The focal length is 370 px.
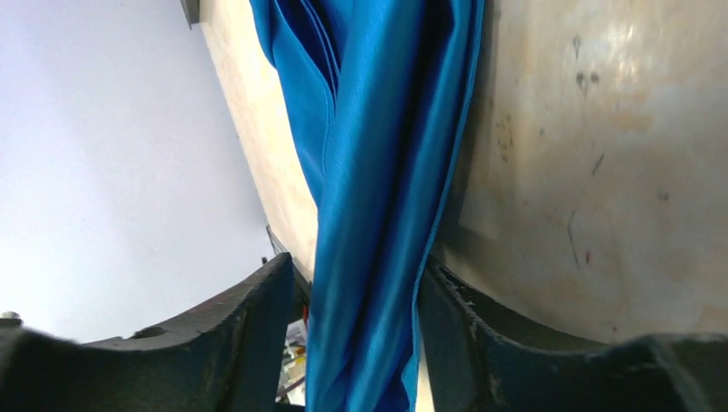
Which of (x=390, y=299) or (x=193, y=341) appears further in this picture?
(x=390, y=299)

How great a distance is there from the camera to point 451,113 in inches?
4.10

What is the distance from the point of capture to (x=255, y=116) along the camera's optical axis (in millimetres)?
467

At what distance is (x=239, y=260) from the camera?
0.85m

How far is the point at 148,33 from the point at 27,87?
22.3 centimetres

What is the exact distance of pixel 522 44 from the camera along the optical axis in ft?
0.28

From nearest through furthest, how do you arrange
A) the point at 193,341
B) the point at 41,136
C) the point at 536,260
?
the point at 193,341, the point at 536,260, the point at 41,136

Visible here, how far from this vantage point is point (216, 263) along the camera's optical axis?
835 mm

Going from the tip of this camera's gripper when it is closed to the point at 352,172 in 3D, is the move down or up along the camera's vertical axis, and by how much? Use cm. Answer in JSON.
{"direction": "up", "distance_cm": 3.2}

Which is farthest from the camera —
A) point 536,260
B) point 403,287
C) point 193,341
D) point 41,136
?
point 41,136

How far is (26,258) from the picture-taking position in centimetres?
68.9

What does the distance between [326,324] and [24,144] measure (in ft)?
2.61

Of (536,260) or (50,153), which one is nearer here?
(536,260)

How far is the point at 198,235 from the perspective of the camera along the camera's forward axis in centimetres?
80.6

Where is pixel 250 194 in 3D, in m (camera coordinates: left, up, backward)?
(0.255, 0.032, -0.830)

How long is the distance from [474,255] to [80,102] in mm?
809

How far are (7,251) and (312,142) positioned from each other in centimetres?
78.8

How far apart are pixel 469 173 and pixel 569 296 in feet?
0.15

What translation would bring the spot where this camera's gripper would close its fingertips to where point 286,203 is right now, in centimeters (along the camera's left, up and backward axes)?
(9.9, 2.7, -34.3)

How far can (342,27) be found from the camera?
0.510 feet

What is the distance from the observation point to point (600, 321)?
0.09 metres

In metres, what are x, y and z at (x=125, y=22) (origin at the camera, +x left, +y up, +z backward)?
(0.440, 0.343, -0.677)

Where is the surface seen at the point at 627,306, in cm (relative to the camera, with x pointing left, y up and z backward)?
(-6.0, -2.2, -8.4)

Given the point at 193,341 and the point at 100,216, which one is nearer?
the point at 193,341

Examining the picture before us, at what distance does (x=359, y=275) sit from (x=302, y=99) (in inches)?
4.56

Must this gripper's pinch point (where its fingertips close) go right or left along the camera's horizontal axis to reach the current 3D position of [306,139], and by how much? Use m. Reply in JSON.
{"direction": "left", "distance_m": 0.030}

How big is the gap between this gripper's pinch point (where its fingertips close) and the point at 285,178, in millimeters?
294
